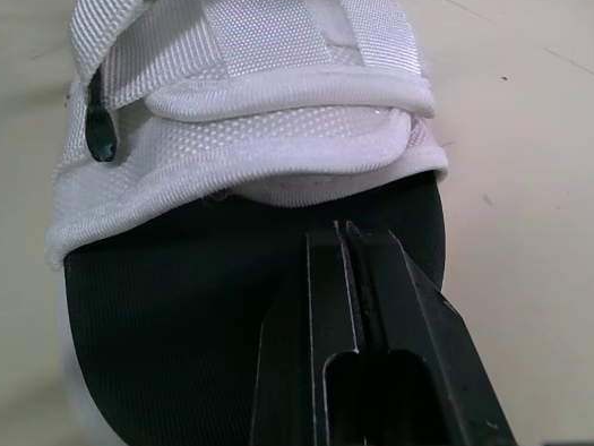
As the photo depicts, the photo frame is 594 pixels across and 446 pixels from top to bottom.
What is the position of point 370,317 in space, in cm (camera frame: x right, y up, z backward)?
(1.1, -1.4, -6.5)

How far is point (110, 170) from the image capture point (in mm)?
105

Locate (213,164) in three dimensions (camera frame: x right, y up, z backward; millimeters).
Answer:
(-17, 12, -93)

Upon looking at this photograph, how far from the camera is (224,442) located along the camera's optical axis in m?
0.084

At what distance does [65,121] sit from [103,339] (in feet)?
0.291

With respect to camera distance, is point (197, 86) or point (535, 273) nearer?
point (197, 86)

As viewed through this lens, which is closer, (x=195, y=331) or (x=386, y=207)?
(x=195, y=331)

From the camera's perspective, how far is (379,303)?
0.216ft

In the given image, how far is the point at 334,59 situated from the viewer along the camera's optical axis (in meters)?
0.103

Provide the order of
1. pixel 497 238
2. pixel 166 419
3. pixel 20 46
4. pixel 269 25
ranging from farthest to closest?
pixel 20 46 → pixel 497 238 → pixel 269 25 → pixel 166 419

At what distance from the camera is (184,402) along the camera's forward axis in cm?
8.7

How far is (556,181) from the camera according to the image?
0.497ft

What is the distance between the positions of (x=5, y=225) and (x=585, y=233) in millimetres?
167

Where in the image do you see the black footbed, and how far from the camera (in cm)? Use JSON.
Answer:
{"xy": [217, 311], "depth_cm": 9.7}

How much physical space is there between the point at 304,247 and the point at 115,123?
5.7cm

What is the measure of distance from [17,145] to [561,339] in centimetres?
16.5

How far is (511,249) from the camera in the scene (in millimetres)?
127

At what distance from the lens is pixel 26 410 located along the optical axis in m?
0.090

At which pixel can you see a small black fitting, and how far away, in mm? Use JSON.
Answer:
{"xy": [100, 129], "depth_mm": 102}
